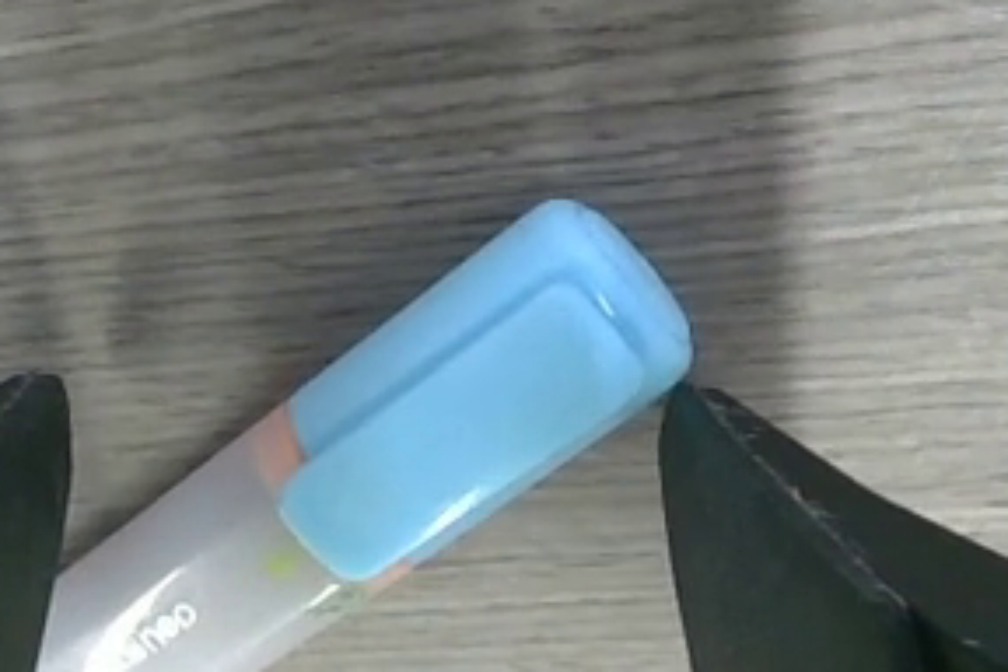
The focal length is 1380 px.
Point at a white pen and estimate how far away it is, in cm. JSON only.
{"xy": [547, 334], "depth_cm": 13.6}
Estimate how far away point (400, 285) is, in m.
0.15
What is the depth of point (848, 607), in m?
0.09
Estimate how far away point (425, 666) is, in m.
0.17
